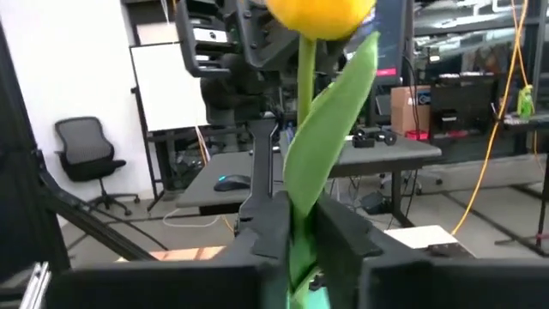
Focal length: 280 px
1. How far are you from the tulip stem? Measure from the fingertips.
Around 4.4 centimetres
